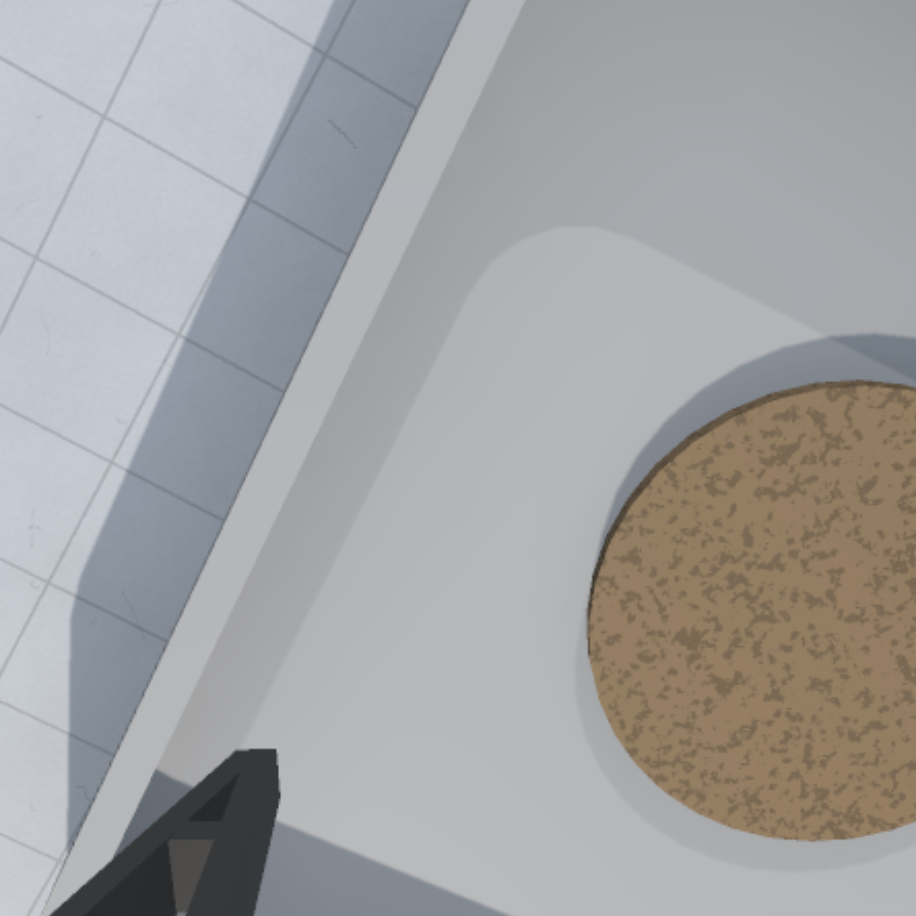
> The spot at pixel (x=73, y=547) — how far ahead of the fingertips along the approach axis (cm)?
8.3 centimeters.
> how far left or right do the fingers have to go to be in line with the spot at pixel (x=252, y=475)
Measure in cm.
Left 6.6 centimeters.
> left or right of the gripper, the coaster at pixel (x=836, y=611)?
Right.
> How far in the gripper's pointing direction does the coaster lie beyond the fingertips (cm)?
8.0 centimeters.
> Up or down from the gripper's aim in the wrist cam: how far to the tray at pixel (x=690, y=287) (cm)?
Up 3.7 centimeters.
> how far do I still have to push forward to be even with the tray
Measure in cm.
8.5 centimeters.
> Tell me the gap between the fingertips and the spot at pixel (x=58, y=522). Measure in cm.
13.5 centimeters.
